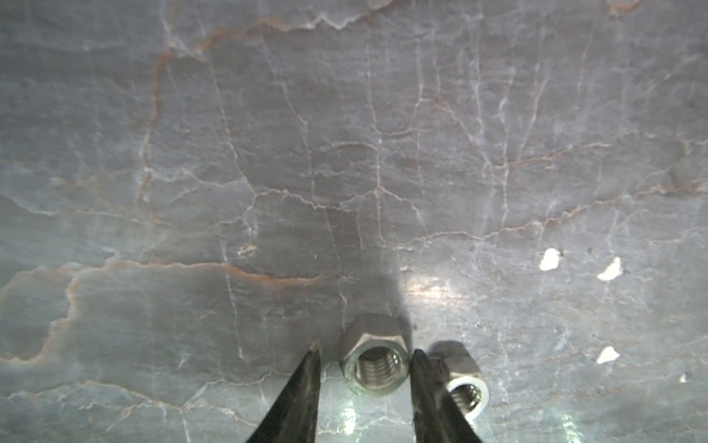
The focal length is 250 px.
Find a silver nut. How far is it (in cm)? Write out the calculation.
Position in the image: (372, 346)
Edge pixels: (340, 355), (408, 355)
Apparent size = 408 - 340 = 68 px
Actual size ≈ 2.5 cm
Depth = focal length · actual size / apparent size = 250 · 2.5 / 68 = 9.2 cm
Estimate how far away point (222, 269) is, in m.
0.086
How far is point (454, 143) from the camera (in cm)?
8.4
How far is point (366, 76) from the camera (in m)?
0.076
